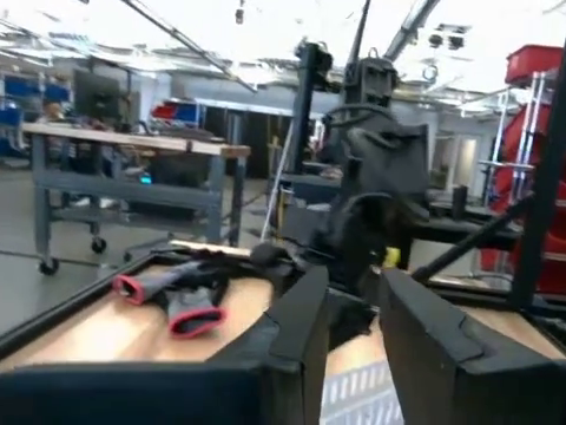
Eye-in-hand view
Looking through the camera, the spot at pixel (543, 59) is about 2.60 m away.
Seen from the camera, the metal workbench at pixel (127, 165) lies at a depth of 2.81 m.
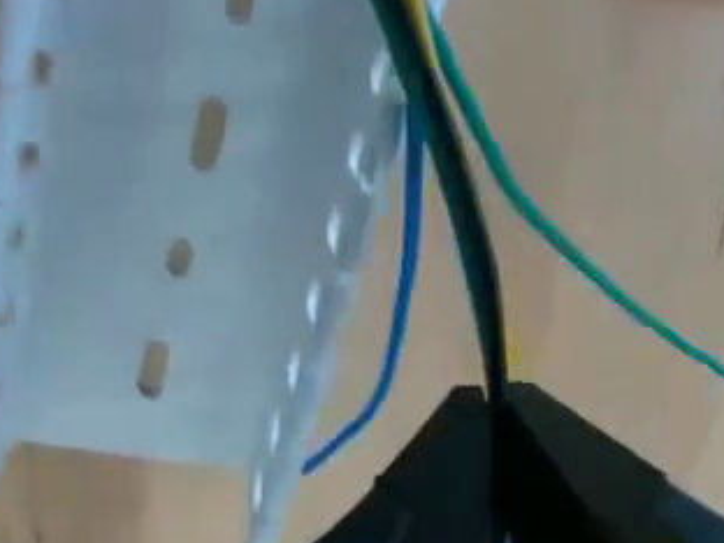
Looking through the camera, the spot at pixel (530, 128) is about 0.16 m away.
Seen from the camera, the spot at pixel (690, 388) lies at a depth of 0.19 m.
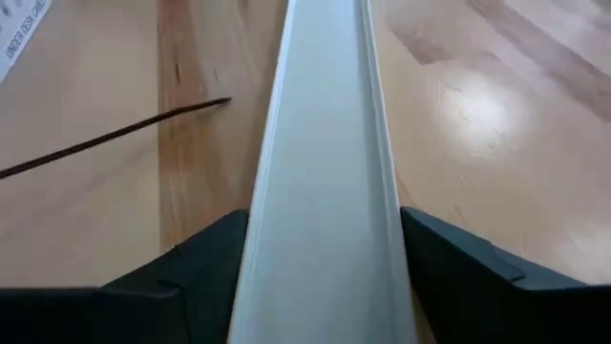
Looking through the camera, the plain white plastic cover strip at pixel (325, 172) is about 0.12 m away.
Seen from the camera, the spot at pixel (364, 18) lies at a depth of 0.17 m.
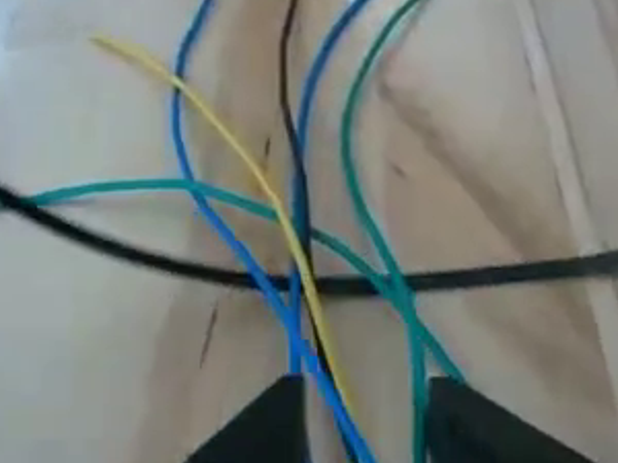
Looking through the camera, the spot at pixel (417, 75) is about 0.22 m away.
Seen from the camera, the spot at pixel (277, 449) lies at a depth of 0.08 m.
